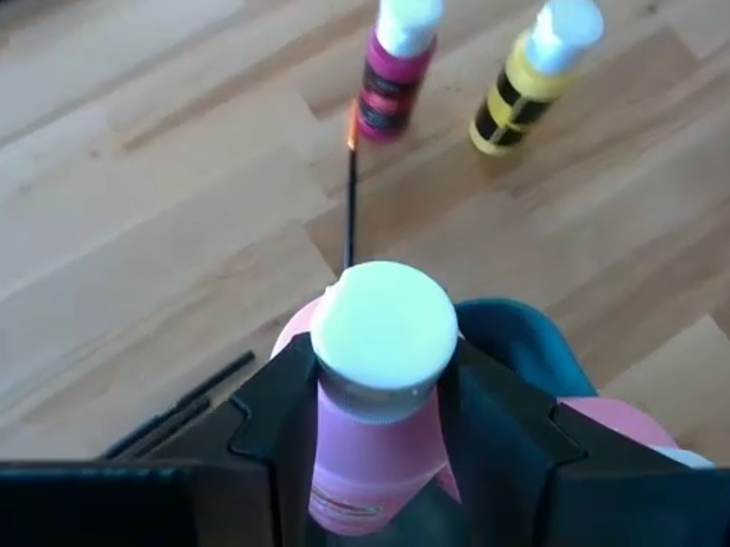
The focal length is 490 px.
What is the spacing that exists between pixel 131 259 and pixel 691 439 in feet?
1.091

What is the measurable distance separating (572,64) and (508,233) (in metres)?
0.101

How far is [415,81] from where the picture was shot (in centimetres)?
25.3

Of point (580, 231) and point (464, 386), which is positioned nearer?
point (464, 386)

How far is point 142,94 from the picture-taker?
0.301 meters

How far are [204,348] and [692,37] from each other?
38.4cm

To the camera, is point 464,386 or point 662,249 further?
point 662,249

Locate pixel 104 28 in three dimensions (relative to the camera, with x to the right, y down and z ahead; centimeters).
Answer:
(-17.1, -16.1, 31.0)

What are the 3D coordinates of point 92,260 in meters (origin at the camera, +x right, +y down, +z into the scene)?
(-0.158, -0.007, 0.273)

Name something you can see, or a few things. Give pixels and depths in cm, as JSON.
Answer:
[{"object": "magenta squeeze bottle", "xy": [390, 67], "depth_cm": 24.2}, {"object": "pink squeeze bottle", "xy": [364, 441], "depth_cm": 11.1}]

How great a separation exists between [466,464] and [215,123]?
27.6cm

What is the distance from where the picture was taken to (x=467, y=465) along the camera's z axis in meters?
0.081

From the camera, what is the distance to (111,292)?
270 mm

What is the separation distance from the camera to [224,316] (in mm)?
274

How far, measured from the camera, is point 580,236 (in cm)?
30.9

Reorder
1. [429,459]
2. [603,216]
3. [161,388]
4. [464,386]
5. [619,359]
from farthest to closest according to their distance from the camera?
[603,216] > [619,359] > [161,388] > [429,459] > [464,386]

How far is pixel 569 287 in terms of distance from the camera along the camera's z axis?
0.300m

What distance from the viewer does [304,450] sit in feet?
0.267
